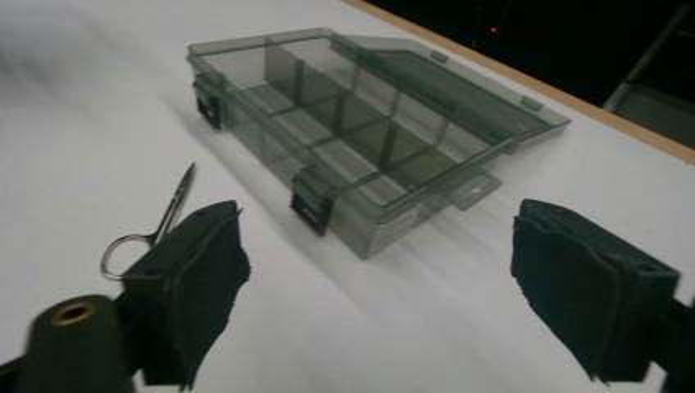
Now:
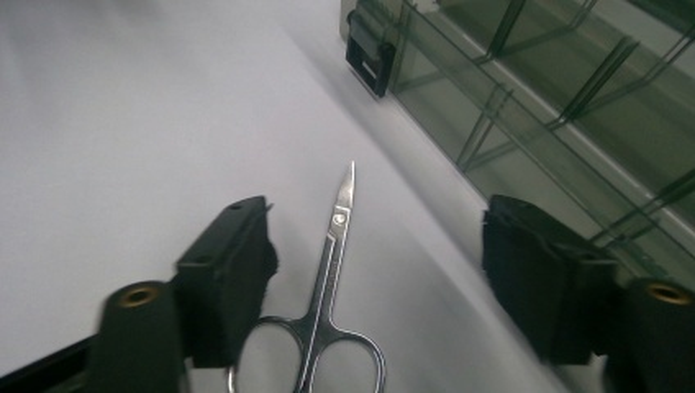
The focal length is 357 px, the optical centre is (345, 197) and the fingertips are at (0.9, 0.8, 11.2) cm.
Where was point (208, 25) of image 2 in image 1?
[104, 94]
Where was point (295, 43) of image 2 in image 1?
[165, 103]
